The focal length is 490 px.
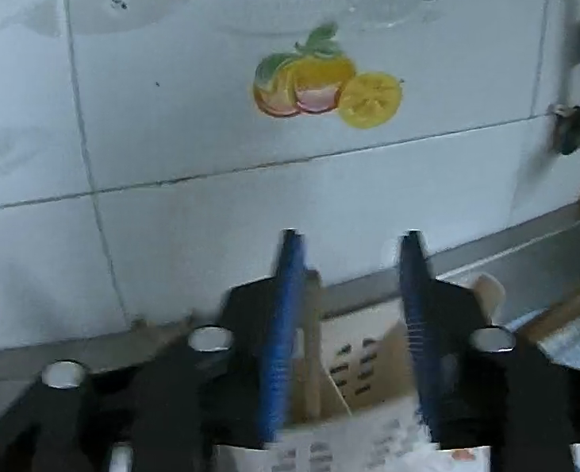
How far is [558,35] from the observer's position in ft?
1.062

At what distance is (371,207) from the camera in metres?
0.343

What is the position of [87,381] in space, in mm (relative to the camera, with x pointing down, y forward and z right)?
(27, 78, -35)

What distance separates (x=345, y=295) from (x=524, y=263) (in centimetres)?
18.1

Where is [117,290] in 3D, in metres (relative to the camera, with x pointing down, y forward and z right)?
(0.039, 0.307, -0.112)

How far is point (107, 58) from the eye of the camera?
0.228m

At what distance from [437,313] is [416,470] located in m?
0.309

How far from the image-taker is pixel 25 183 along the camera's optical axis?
0.248m

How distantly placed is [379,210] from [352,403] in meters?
0.147

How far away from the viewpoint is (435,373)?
0.080 m

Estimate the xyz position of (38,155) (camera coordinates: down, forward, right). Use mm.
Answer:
(-37, 242, -139)

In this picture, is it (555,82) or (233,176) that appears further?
(555,82)

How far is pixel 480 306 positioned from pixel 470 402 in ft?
0.083

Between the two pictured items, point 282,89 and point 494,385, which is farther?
point 282,89

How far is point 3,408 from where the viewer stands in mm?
302

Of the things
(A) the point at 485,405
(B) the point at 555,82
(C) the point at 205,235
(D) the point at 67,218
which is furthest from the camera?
(B) the point at 555,82

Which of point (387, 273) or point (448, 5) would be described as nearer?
point (448, 5)

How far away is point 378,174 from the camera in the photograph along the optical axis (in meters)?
0.330

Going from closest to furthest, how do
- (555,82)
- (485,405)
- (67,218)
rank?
(485,405), (67,218), (555,82)

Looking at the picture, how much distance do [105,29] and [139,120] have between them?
53 millimetres

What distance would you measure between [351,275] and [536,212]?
200 mm

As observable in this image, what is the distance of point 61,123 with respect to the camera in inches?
9.36

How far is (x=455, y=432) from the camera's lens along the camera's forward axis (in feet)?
0.240
